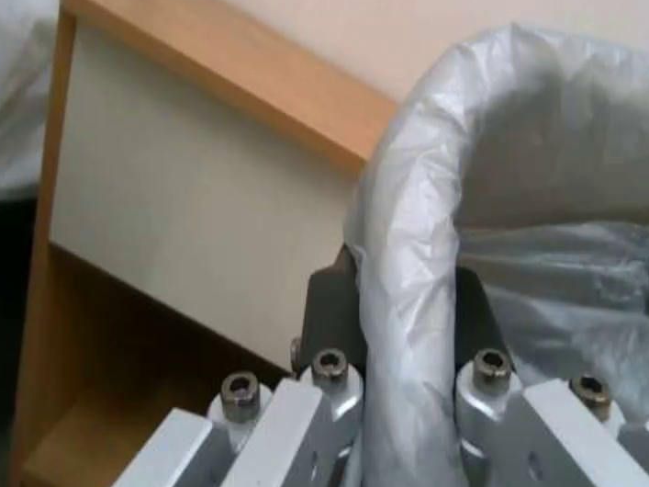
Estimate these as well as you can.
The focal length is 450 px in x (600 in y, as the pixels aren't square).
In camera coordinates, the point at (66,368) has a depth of 500 millimeters.
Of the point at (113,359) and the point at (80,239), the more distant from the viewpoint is the point at (113,359).
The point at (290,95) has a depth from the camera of 365 millimeters.
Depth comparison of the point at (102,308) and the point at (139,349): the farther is the point at (139,349).
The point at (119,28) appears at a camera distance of 319 millimeters.
